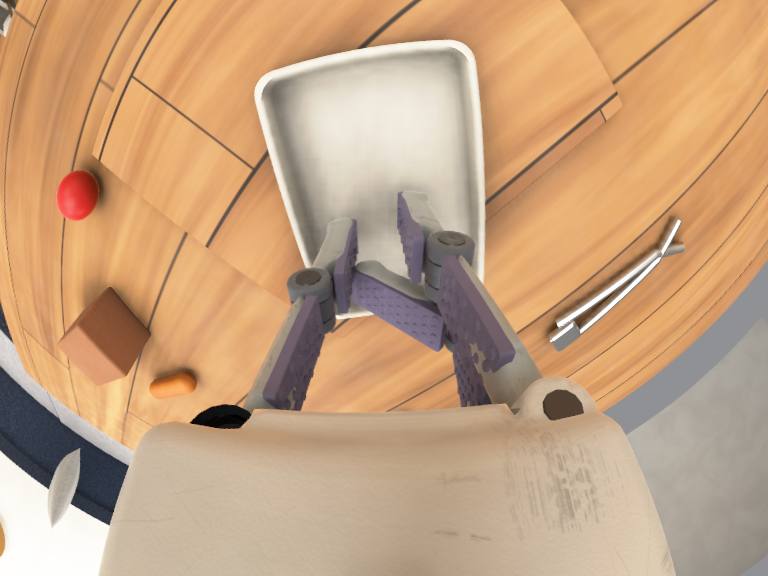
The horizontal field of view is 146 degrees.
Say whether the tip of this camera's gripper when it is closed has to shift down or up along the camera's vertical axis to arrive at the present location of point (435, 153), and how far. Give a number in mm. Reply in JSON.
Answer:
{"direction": "up", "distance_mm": 48}

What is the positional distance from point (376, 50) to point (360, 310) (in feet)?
0.419

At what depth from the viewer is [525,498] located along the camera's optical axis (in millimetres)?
28

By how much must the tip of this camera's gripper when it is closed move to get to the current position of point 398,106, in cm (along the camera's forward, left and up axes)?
(-1.1, -0.9, 6.6)

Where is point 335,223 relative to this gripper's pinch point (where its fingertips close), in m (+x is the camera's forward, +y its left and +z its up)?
(0.002, 0.019, 0.014)

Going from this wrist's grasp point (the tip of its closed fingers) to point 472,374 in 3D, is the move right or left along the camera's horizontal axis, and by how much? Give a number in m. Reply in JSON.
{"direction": "right", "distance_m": 0.023}

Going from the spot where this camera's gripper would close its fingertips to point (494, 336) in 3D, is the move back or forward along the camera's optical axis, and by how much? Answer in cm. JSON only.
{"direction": "back", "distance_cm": 7.3}

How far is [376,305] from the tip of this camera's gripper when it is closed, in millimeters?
23

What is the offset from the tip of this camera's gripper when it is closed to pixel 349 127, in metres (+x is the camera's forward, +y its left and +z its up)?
(-0.006, 0.013, 0.058)

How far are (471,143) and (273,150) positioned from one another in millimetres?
84

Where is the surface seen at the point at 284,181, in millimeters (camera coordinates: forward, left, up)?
(120, 43, 46)

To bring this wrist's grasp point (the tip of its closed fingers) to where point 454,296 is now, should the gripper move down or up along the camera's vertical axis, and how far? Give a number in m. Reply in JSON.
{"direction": "down", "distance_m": 0.017}

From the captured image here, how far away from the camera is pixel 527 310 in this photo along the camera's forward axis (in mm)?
217

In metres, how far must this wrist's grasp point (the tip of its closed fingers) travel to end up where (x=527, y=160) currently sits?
0.094

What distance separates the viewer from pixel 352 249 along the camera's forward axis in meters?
0.121

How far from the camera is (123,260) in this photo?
6.91 inches

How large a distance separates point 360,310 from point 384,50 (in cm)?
12.8

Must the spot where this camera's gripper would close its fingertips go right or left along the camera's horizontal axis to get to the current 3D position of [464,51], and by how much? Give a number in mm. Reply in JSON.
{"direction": "right", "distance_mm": 34}

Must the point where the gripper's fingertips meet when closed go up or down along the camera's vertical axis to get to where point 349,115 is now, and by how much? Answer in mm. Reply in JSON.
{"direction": "up", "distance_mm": 62}

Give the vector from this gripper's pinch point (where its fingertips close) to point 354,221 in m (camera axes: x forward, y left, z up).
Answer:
(0.006, 0.011, 0.015)
